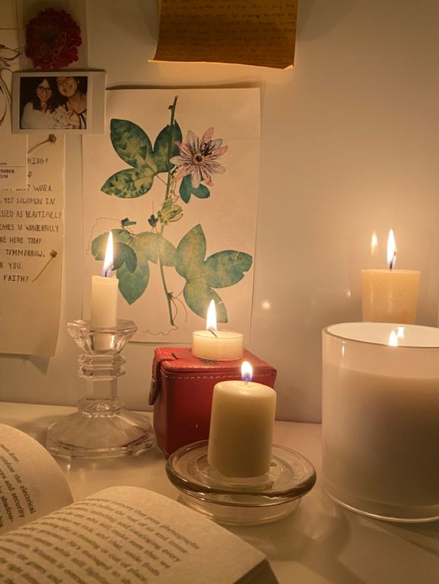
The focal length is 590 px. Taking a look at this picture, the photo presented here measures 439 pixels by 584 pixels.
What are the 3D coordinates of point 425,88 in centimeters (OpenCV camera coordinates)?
(24, -24, 70)

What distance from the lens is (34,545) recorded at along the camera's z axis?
0.35m

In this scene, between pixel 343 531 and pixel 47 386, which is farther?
pixel 47 386

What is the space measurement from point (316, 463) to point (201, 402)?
138 mm

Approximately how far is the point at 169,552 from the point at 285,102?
1.79ft

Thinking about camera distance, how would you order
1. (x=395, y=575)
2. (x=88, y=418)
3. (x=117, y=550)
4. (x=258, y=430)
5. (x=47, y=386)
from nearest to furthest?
1. (x=117, y=550)
2. (x=395, y=575)
3. (x=258, y=430)
4. (x=88, y=418)
5. (x=47, y=386)

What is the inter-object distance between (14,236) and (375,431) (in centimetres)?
52

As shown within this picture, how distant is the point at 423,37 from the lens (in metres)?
0.69

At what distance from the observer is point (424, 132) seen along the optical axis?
700 millimetres

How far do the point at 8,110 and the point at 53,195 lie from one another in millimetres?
125

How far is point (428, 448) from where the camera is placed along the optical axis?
1.60 feet

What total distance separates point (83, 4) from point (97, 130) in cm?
16

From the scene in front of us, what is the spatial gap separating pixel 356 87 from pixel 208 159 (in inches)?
7.7

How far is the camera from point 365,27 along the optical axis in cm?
70

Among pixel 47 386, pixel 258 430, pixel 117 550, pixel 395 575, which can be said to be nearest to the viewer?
pixel 117 550

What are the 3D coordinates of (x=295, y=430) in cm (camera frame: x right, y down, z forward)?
(9, 17, 72)

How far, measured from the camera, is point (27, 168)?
0.76 metres

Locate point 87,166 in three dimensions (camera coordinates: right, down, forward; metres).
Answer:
(-0.17, -0.16, 0.75)

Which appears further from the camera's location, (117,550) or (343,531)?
(343,531)

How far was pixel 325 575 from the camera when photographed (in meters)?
0.41

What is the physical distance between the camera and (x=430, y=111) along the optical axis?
27.4 inches

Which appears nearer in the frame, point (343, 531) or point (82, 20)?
point (343, 531)

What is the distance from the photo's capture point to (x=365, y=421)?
503 millimetres
